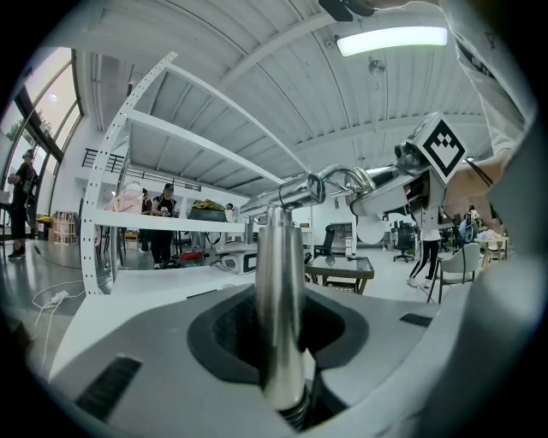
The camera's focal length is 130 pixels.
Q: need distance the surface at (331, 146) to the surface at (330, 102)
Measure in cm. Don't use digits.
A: one hundred twenty-one centimetres
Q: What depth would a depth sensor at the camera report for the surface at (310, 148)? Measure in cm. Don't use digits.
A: two hundred forty-eight centimetres
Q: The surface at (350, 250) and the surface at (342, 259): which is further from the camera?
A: the surface at (350, 250)
